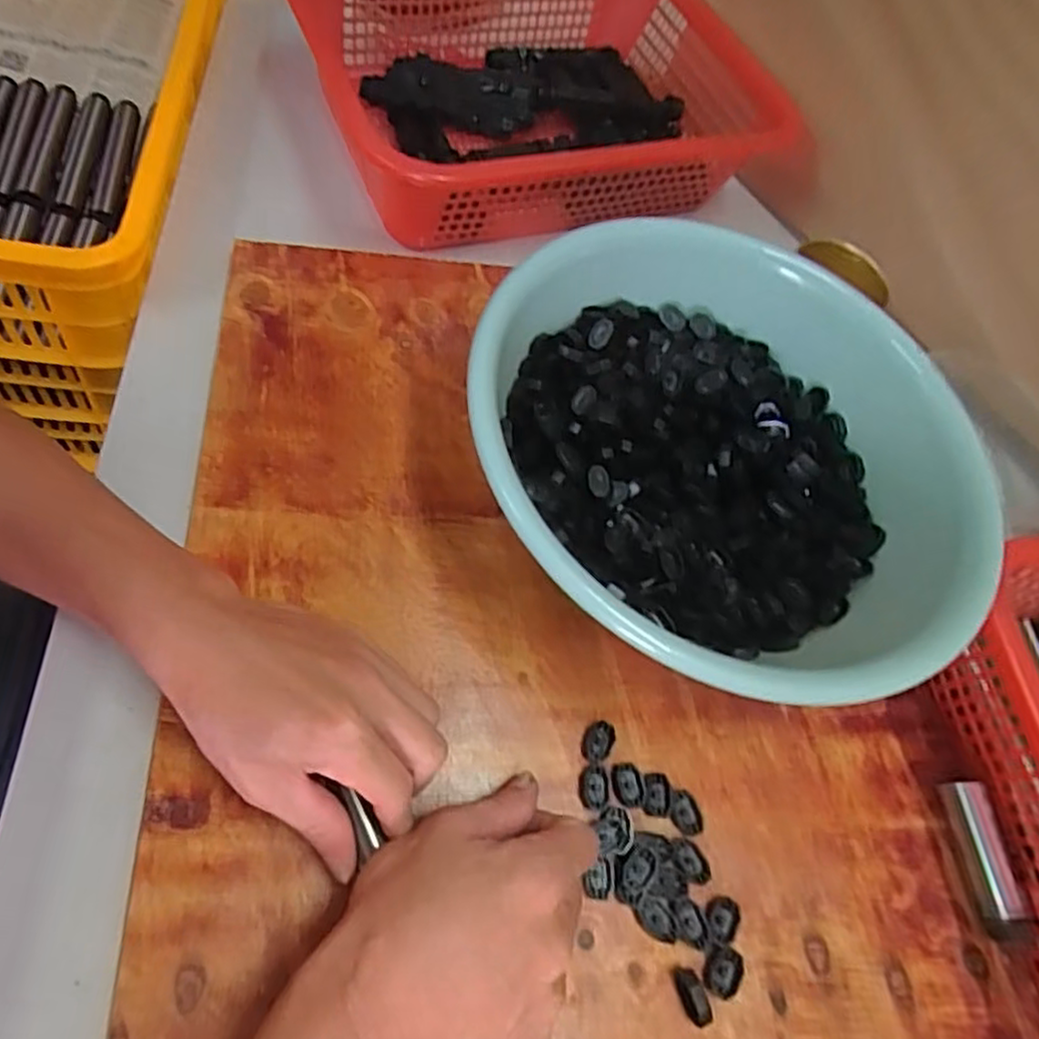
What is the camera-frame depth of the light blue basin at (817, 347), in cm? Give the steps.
Opposite edges: (480, 460), (993, 464)
True size parallel to the image plane ~ 30.9 cm
Size in pixels = sqrt((993 - 480)**2 + (464 - 460)**2) = 513 px
Focal length ~ 680 px
Depth = focal length * true size / size in pixels = 680 * 30.9 / 513 = 41.0 cm
